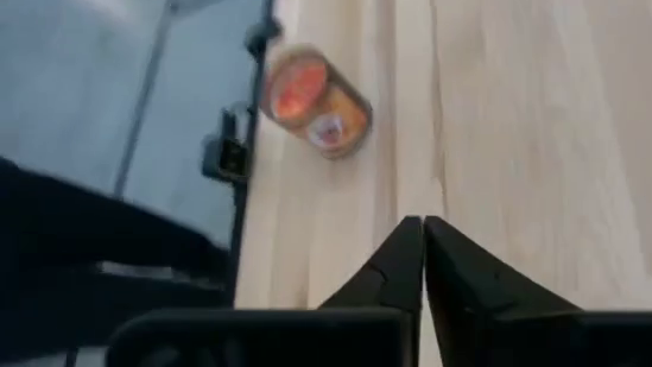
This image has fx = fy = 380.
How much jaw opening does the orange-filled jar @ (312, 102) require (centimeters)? 6.8 cm
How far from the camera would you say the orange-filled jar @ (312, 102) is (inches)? 13.1 in
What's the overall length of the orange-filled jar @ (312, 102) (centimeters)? 11.4 cm
